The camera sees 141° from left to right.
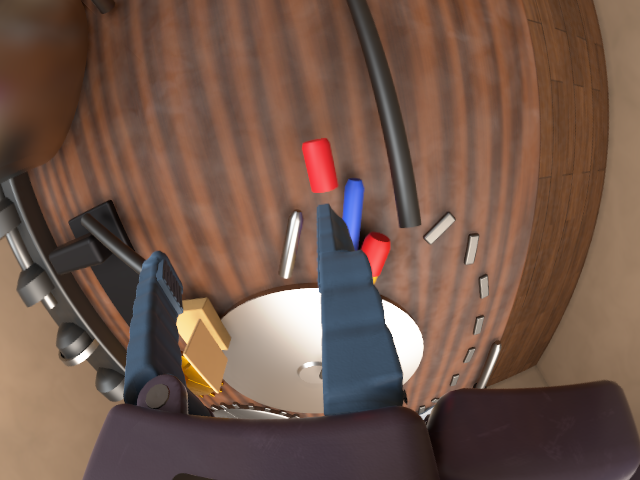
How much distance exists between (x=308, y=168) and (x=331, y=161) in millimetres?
23

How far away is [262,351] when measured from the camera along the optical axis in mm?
449

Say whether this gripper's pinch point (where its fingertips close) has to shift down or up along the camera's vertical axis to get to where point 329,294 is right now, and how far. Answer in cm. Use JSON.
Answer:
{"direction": "down", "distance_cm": 3.0}

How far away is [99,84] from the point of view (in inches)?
9.20

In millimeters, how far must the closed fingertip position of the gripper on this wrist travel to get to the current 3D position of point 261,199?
163

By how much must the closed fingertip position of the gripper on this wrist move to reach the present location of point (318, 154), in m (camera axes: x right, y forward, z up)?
(-0.002, 0.041, 0.070)

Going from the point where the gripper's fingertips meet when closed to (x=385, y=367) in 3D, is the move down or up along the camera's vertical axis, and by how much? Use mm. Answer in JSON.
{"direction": "down", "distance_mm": 44}

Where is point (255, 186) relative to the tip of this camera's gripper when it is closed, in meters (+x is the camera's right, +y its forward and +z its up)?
(-0.083, 0.129, 0.059)

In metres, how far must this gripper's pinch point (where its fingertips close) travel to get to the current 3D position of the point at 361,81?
0.20

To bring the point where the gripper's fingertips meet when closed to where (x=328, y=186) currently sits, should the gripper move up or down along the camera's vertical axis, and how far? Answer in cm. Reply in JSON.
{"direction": "up", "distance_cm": 4.3}

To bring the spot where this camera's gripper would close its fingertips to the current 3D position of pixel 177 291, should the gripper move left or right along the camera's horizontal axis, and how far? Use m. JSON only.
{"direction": "left", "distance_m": 0.103}

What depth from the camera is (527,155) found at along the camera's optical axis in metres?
0.30

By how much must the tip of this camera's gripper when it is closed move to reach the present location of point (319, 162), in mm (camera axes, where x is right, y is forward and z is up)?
(-1, 44, 64)

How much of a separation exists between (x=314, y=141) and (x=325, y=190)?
0.05m

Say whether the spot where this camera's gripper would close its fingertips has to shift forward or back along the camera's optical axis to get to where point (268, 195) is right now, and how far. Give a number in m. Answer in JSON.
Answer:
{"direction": "forward", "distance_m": 0.135}

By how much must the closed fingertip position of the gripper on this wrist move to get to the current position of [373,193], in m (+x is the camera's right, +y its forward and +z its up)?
(0.069, 0.136, 0.051)

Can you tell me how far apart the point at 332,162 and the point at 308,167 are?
24 millimetres

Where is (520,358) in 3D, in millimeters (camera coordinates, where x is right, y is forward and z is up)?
(2066, 1924, -1221)

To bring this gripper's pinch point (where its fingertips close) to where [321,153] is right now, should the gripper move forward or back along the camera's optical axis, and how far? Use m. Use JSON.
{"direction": "forward", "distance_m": 0.041}

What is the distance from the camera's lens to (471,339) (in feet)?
1.58
